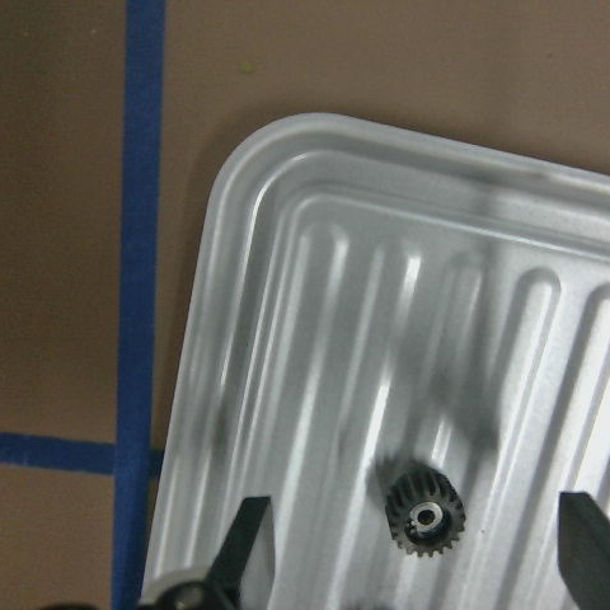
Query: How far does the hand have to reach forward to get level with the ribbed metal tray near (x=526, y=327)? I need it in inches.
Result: 0.5 inches.
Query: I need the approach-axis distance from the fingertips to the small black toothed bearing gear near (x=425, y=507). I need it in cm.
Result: 0.6 centimeters.
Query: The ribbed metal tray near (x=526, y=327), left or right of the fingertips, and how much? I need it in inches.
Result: Right 1.3 inches.
